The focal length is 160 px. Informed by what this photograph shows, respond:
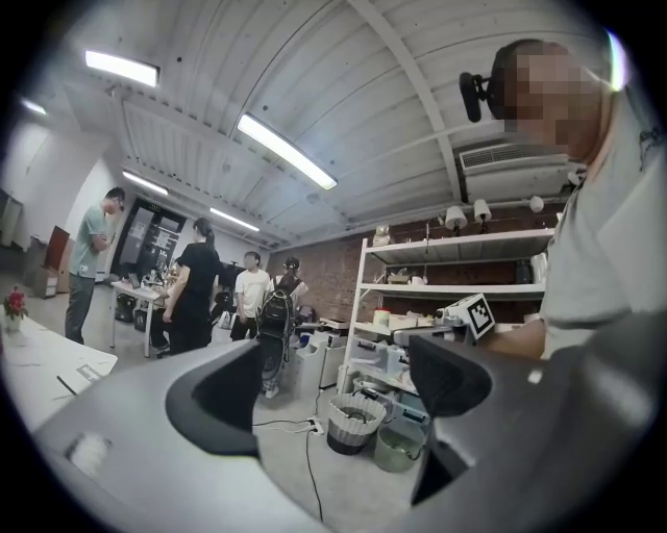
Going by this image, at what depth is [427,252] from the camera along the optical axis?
148.0 cm

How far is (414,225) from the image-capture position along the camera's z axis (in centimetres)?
220.0

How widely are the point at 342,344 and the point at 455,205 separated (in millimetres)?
2425

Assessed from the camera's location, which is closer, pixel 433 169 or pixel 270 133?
pixel 270 133

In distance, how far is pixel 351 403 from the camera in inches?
43.98

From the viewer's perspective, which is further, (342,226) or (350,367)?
(342,226)

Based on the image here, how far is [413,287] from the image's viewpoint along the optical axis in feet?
4.493

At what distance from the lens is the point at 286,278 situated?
5.170 ft

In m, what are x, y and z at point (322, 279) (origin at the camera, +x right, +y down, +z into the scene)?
(-0.286, 0.288, 3.185)

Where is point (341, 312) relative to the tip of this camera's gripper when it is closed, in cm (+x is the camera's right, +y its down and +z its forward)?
(7.1, 75.0, 248.5)

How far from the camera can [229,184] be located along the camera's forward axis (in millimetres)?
2410

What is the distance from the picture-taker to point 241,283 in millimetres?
1965

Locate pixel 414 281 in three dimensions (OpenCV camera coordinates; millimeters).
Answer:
(755, 158, 1440)

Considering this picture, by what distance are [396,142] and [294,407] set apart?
9.826ft

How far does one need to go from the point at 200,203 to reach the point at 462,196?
5312mm

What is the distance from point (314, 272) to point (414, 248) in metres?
2.368

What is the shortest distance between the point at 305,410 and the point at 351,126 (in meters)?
2.957

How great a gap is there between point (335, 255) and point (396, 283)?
5.544ft

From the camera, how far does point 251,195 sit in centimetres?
269.4

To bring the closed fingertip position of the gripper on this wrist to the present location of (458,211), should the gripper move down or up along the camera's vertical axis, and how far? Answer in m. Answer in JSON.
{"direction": "up", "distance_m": 0.567}

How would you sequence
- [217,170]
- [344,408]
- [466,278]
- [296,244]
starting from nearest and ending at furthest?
1. [344,408]
2. [466,278]
3. [217,170]
4. [296,244]

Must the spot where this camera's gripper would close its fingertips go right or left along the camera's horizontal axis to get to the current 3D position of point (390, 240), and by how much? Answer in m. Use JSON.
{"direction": "right", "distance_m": 0.572}

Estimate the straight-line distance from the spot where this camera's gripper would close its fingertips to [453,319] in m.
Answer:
0.248

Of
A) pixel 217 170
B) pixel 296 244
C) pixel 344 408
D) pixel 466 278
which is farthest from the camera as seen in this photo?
pixel 296 244

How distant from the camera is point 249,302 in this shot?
6.511 feet

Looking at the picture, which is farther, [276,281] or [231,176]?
[231,176]

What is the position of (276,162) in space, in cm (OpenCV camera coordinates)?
(-83.7, -143.7, 190.1)
